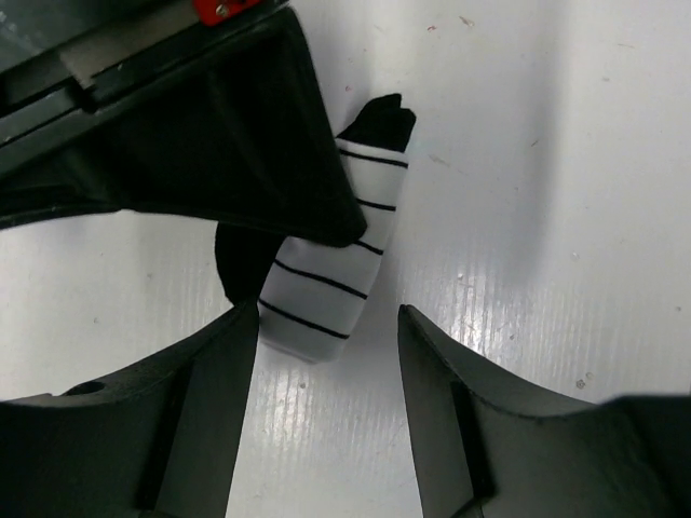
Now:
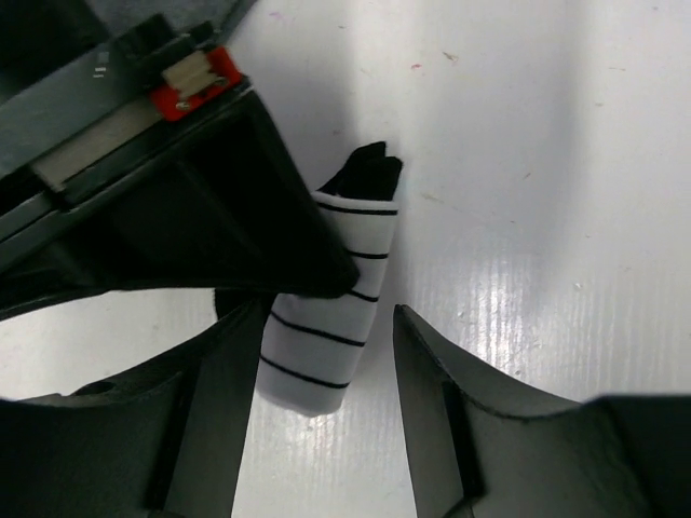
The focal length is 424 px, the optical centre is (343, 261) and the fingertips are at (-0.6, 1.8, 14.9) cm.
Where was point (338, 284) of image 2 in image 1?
[346, 232]
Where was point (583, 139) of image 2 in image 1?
[589, 112]
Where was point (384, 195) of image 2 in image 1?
[398, 146]
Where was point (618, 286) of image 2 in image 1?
[612, 258]
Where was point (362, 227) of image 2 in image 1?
[374, 175]
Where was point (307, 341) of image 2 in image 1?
[311, 287]
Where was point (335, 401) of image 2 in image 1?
[336, 350]
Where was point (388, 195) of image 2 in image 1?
[401, 147]
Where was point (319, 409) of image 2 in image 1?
[319, 356]
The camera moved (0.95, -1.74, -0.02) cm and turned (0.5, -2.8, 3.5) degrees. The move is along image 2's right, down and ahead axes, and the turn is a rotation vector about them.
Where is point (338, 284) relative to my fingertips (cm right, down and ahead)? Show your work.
Same point in image 1: (346, 232)
Lens distortion: small
Without the rotation = (346, 232) rotated by (-0.5, 2.8, -3.5) degrees = (365, 235)
Parallax in y = 235 - 284 = -49 px
Pixels from centre = 235 - 261 = -26 px
Depth = (focal length * move down - pixels from centre * move ahead) / parallax = (424 * (-1.74) - (-26) * (-0.02)) / (-49) = (-737.76 - 0.52) / (-49) = -738.28 / (-49) = 15.1 cm
Right of the camera = (x - centre x) * depth / focal length = (338 - 343) * 15.1 / 424 = -0.2 cm
Down from the camera = (y - centre y) * depth / focal length = (284 - 261) * 15.1 / 424 = 0.8 cm
Offset = (right, down, depth) - fingertips = (-0.2, 0.8, 15.1) - (-0.6, 1.8, 14.9) = (0.4, -1.0, 0.2) cm
Between the fingers? maybe
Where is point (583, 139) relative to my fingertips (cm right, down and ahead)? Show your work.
Same point in image 1: (589, 112)
Lens distortion: small
Without the rotation = (589, 112) rotated by (-0.5, 2.8, -3.5) degrees = (607, 96)
Parallax in y = 96 - 139 = -43 px
Pixels from centre = 96 - 261 = -165 px
Depth = (focal length * move down - pixels from centre * move ahead) / parallax = (424 * (-1.74) - (-165) * (-0.02)) / (-43) = (-737.76 - 3.3) / (-43) = -741.06 / (-43) = 17.2 cm
Right of the camera = (x - centre x) * depth / focal length = (583 - 343) * 17.2 / 424 = 9.7 cm
Down from the camera = (y - centre y) * depth / focal length = (139 - 261) * 17.2 / 424 = -4.9 cm
Offset = (right, down, depth) - fingertips = (9.7, -4.9, 17.2) - (-0.6, 1.8, 14.9) = (10.3, -6.7, 2.3) cm
Between the fingers? no
